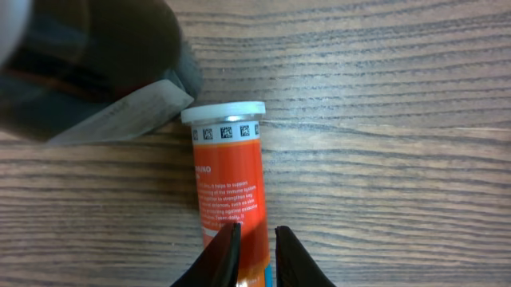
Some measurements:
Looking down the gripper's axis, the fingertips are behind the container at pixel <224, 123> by 1.6 cm.
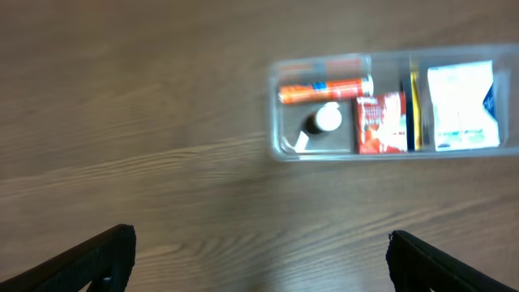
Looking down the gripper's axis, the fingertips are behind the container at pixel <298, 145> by 32.1 cm.
